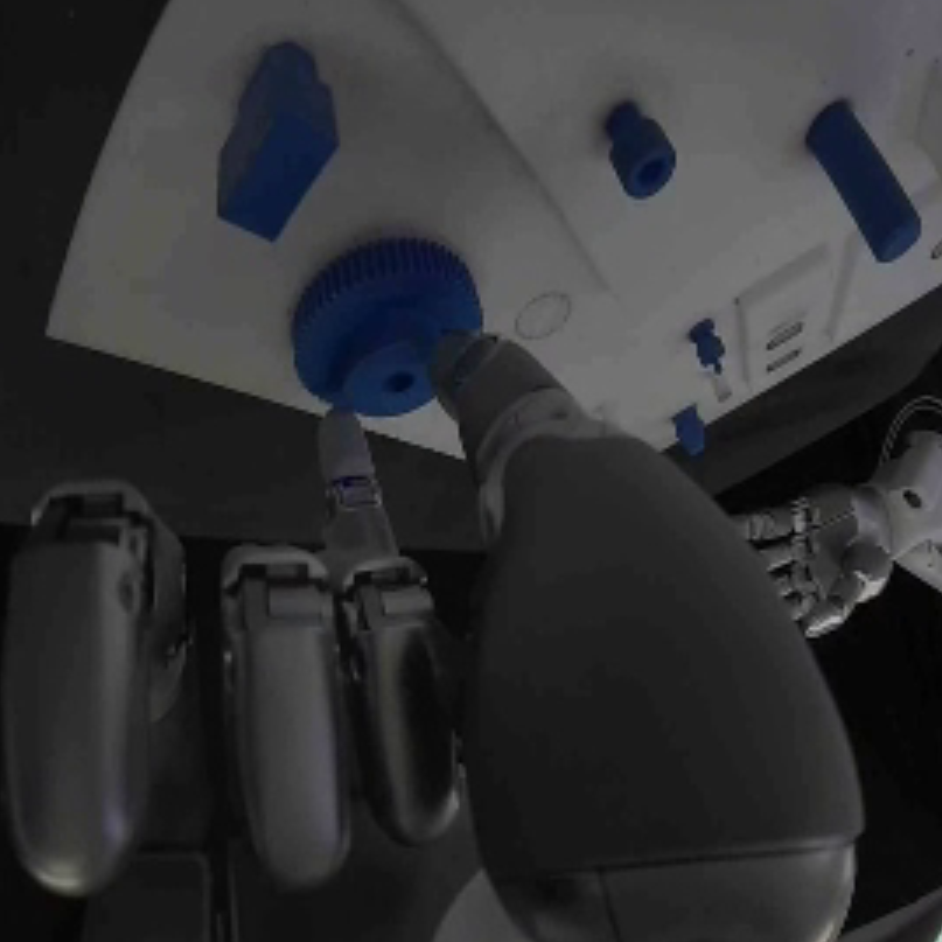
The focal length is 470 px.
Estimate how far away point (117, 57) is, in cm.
6.1
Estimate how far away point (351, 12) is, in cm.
6.9
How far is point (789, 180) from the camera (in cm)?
11.6
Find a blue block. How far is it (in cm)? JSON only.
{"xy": [285, 134], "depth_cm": 6.2}
